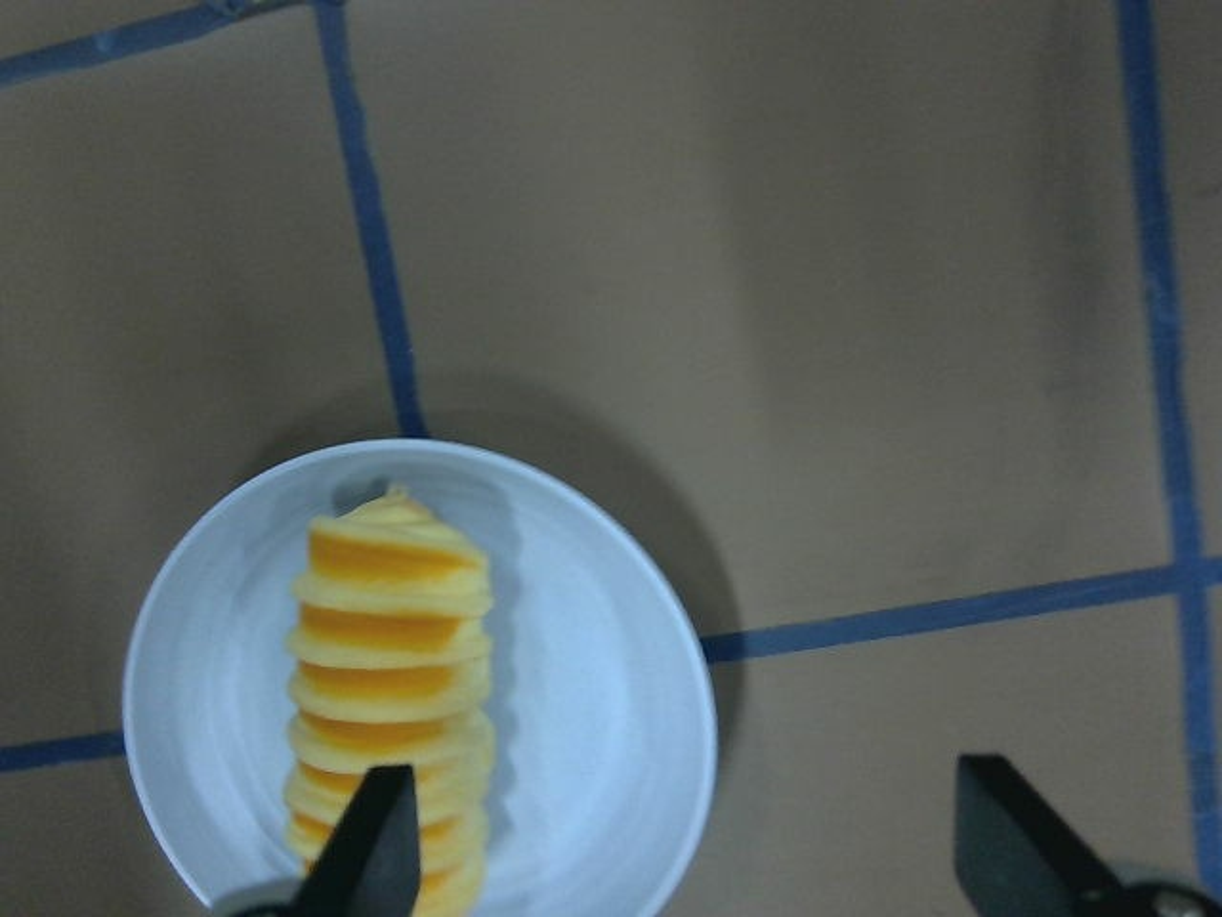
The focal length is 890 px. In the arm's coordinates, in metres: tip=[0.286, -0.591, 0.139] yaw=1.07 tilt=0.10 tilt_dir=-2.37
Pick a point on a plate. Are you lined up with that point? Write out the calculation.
Plate: pixel (600, 705)
Where the gripper would land: (690, 590)
Gap right in the image ≈ -0.032 m
Gap up in the image ≈ -0.041 m
Image right, in the arm's axes = (cos(yaw), sin(yaw)) = (cos(1.07), sin(1.07)) = (0.480, 0.877)
Image up, in the arm's axes = (-sin(yaw), cos(yaw)) = (-0.877, 0.480)
Move = gap right × image right + gap up × image up = -0.032 × (0.480, 0.877) + (-0.041) × (-0.877, 0.480) = (0.021, -0.048) m
New position = tip + move = (0.286, -0.591) + (0.021, -0.048) = (0.307, -0.639) m
Distance to move = √(0.021² + (-0.048)²) = 0.052 m
Lined up (within 0.02 m)? 0.052 ≥ 0.02, so no
